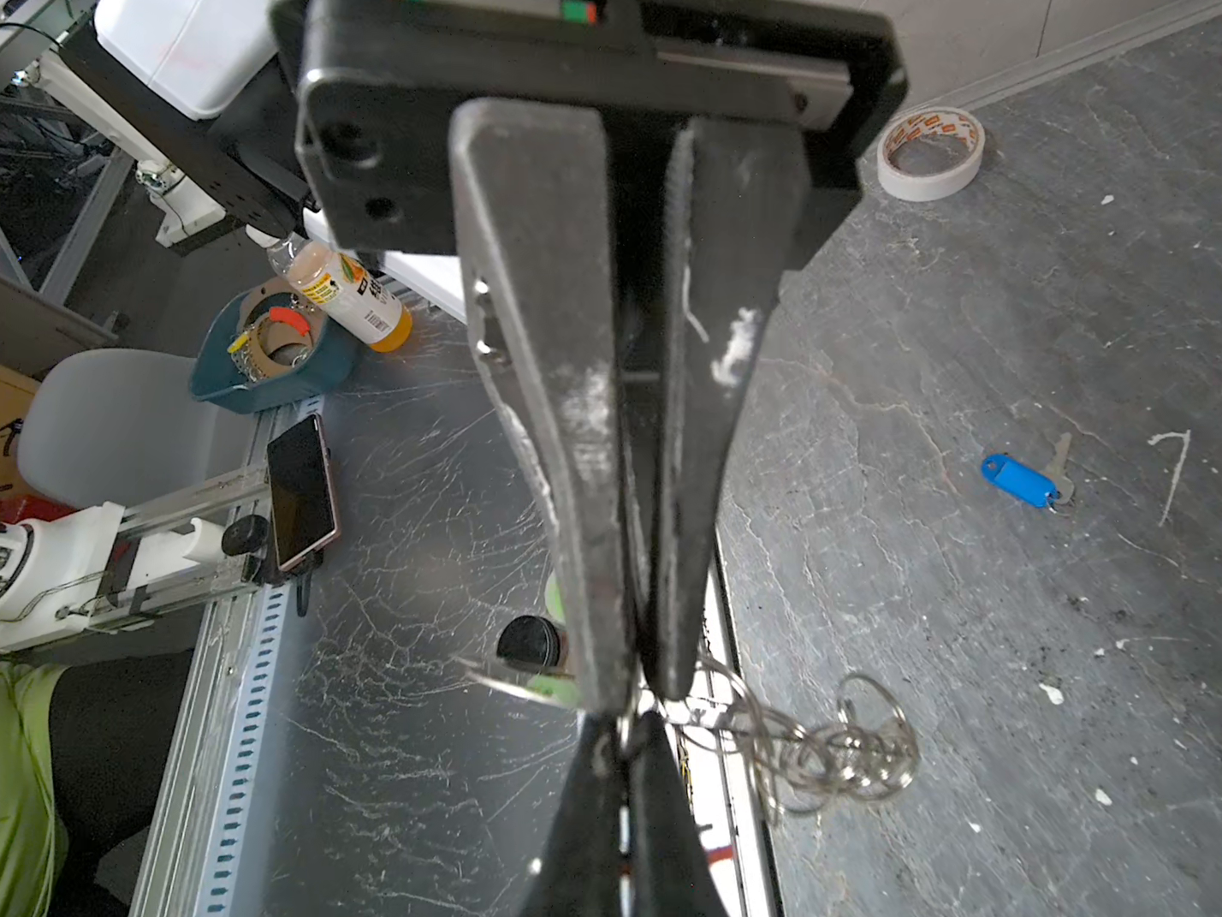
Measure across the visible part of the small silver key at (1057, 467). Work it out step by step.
Physical size ≈ 4.3 cm
Edges: (1057, 442), (1059, 505)
Apparent size = sqrt((1059 - 1057)^2 + (505 - 442)^2) = 63 px
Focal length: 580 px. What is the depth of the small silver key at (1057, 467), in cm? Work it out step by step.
Depth = focal length * physical size / apparent size = 580 * 4.3 / 63 = 39.6 cm
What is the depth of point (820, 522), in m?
0.457
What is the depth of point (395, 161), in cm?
8.9
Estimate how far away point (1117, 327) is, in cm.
44.0
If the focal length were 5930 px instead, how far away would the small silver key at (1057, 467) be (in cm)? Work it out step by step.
Depth = focal length * physical size / apparent size = 5930 * 4.3 / 63 = 404.7 cm
